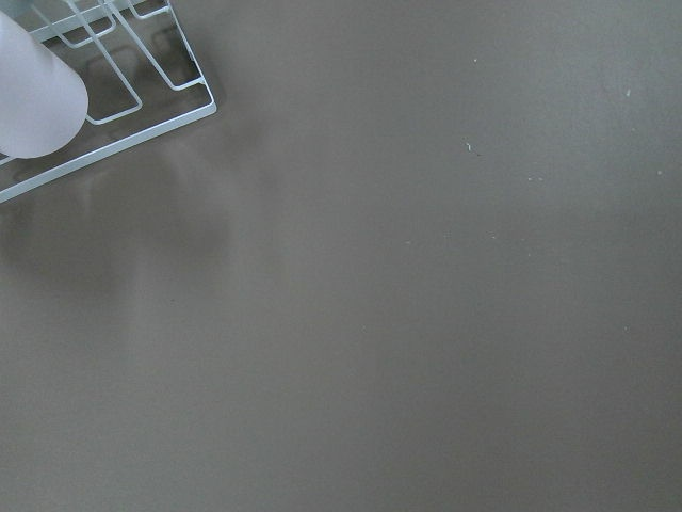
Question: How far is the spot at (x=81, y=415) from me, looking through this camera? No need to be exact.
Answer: Approx. 386 mm

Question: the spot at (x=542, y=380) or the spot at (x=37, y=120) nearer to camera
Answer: The spot at (x=37, y=120)

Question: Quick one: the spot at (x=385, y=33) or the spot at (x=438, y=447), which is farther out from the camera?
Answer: The spot at (x=385, y=33)

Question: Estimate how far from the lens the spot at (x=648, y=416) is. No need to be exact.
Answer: Approx. 406 mm

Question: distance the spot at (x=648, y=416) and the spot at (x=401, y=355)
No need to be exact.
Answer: Approx. 209 mm

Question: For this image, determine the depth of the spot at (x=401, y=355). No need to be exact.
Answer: Approx. 406 mm

